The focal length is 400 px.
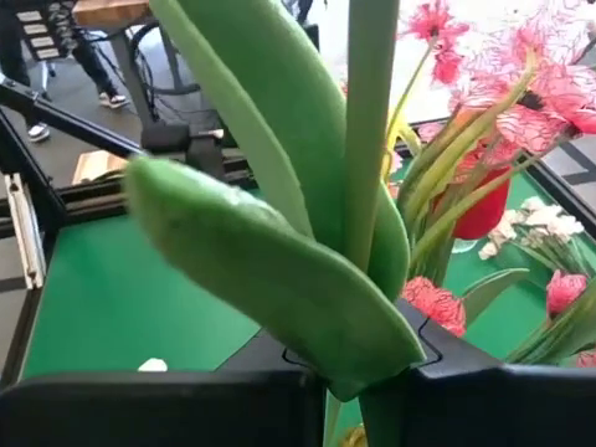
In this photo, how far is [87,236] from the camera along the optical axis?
595 millimetres

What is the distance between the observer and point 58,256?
57.1 centimetres

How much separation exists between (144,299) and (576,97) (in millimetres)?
500

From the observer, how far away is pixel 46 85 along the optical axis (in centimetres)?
267.7

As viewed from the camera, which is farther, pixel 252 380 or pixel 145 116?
pixel 145 116

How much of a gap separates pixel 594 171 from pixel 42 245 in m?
2.155

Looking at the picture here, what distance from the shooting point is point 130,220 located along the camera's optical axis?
0.613 meters

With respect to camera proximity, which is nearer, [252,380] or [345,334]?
[252,380]

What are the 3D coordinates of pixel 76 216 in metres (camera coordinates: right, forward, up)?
(-0.333, 0.611, 0.010)

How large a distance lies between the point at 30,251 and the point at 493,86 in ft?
1.947

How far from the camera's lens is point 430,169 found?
140 millimetres

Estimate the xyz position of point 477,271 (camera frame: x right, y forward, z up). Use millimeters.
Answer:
(225, 500, -60)

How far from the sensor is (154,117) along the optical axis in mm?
1688

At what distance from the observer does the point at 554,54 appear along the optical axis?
0.111 m

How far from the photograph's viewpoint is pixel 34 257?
21.20 inches

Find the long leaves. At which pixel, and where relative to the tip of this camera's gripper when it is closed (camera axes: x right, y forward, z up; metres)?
(272, 260), offset (-0.016, -0.051, 0.012)

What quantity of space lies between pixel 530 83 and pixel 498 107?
1.1 cm

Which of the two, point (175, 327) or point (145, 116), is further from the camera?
point (145, 116)
